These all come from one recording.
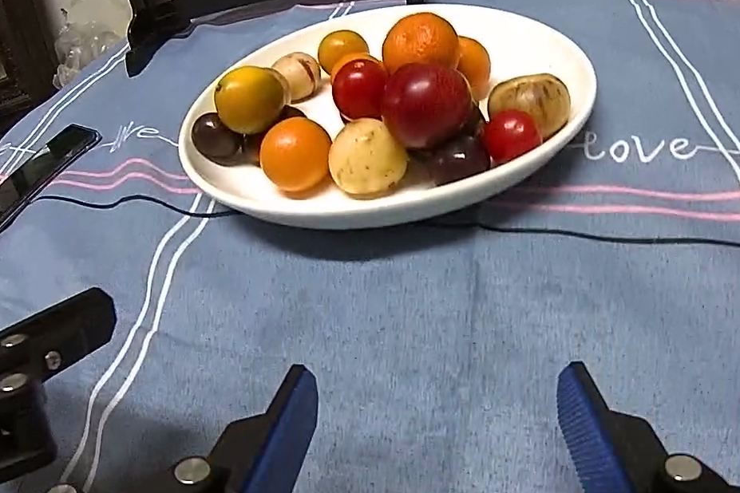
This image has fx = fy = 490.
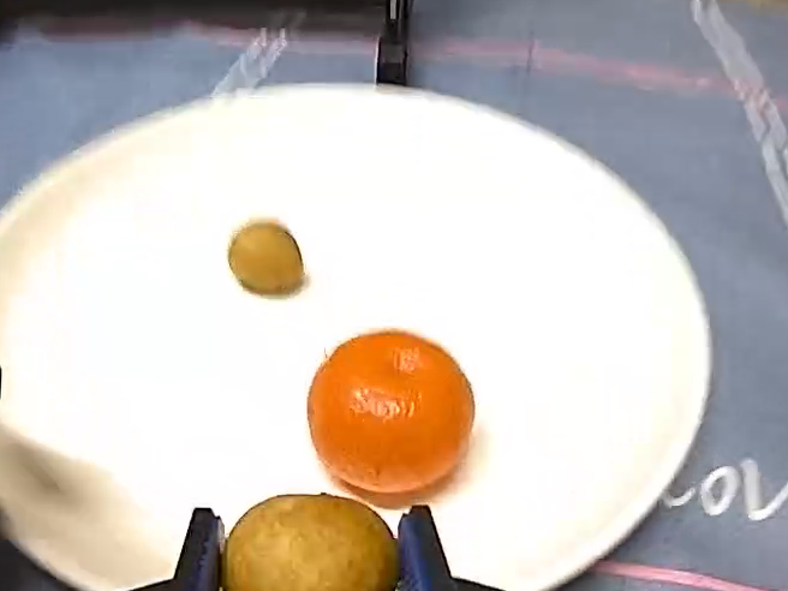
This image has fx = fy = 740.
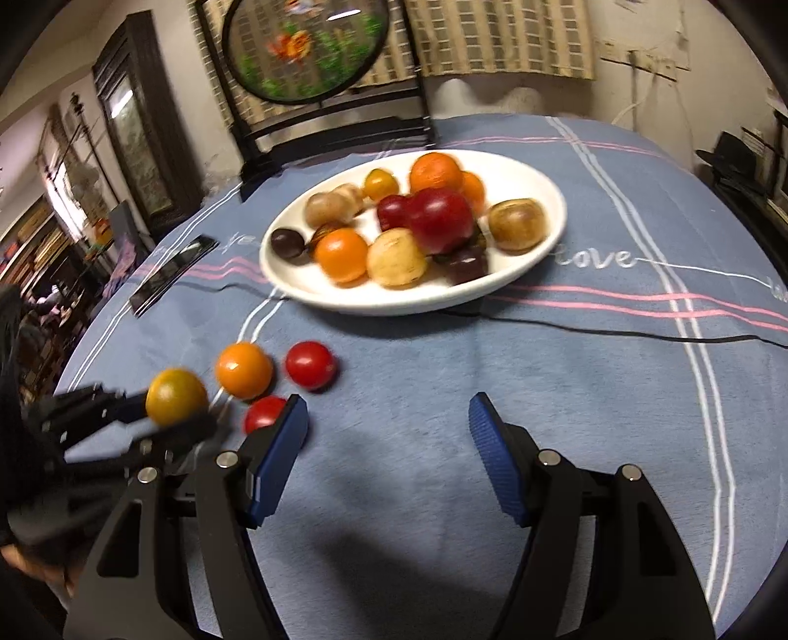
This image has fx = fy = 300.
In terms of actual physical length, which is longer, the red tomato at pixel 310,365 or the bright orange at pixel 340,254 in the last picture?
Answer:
The bright orange
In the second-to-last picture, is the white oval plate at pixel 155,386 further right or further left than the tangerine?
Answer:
Left
